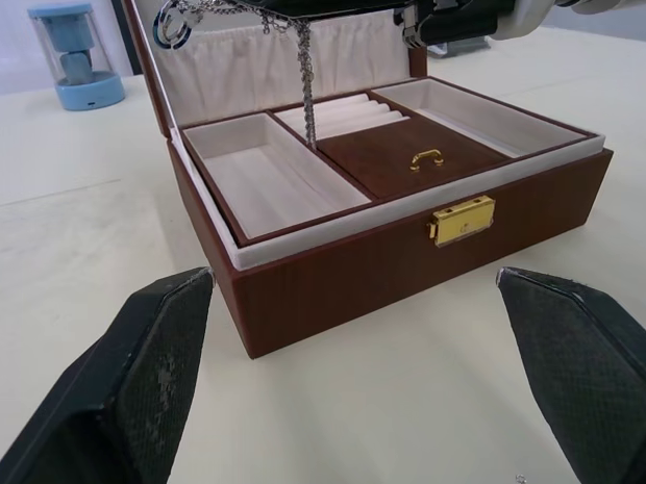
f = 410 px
If you measured from the camera, would point (351, 105) or point (520, 218) be closer?
Point (520, 218), I think.
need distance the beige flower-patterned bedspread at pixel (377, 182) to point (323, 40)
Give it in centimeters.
This photo doesn't show any beige flower-patterned bedspread.
Check: point (366, 95) nearer than 16 cm to camera?
no
